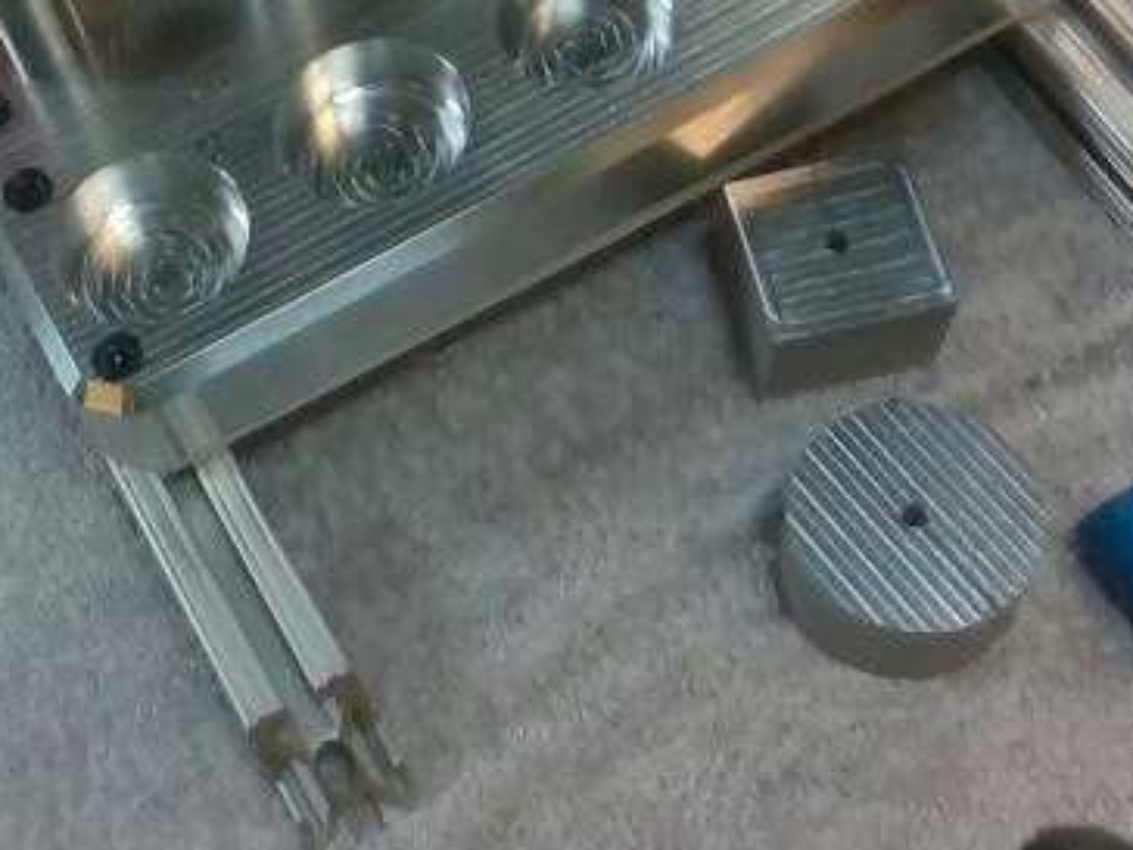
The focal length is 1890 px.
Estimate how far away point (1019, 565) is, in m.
0.365
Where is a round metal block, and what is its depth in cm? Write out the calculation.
Position in the image: (910, 546)
Opposite edges: (844, 662), (966, 417)
Size in the image = sqrt((966 - 844)^2 + (662 - 417)^2) = 274 px
Real size ≈ 5.5 cm
Depth = focal length * real size / size in the image = 1890 * 5.5 / 274 = 37.9 cm
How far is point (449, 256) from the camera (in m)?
0.386
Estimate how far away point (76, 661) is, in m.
0.409
